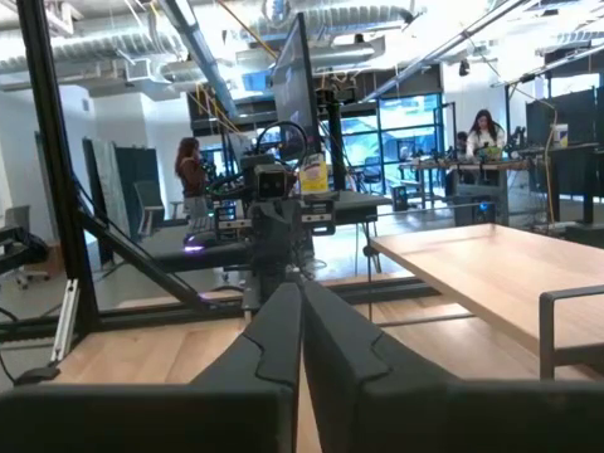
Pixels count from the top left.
- Point (389, 105) to point (149, 261), how far? Give it in meters.
- roughly 4.54 m
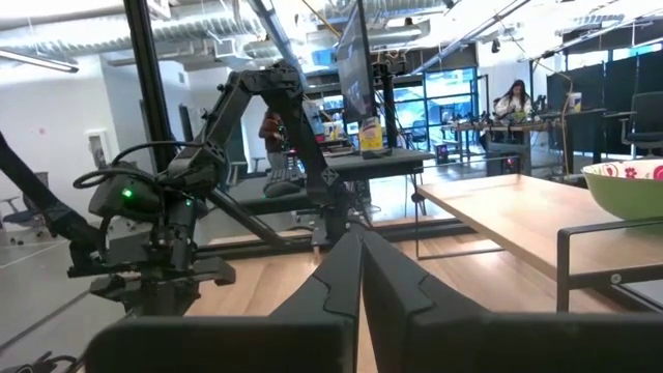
- Point (252, 274) to point (467, 303), how far? Give it in meters.
- roughly 0.66 m
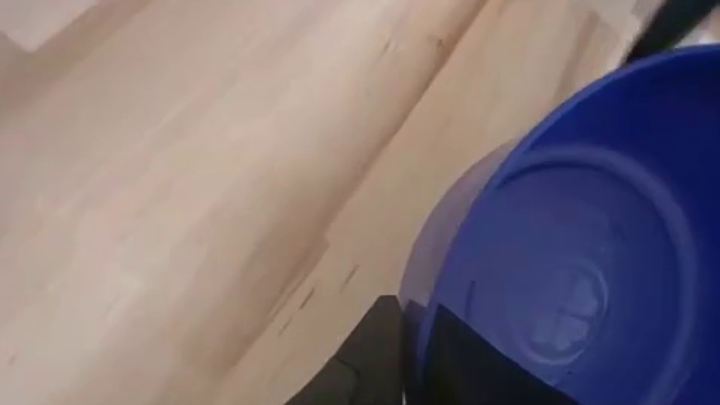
- Point (38, 301) to point (82, 33), how far? Give it in meters.
- roughly 0.11 m
